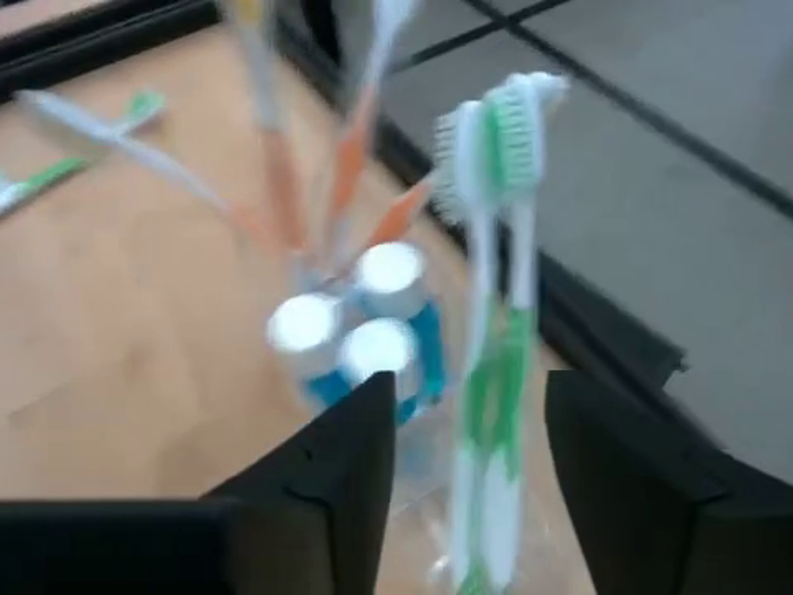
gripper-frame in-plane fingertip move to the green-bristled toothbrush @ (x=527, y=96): 1.5 cm right; 5.7 cm up
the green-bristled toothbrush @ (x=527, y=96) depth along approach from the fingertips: 3.9 cm
